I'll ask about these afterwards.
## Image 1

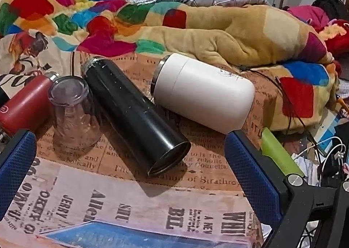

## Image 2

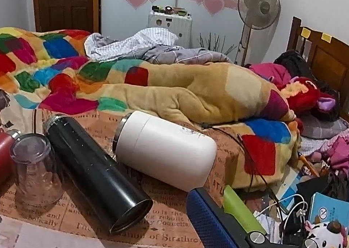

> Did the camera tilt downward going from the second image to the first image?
yes
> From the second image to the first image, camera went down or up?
down
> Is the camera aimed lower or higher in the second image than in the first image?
higher
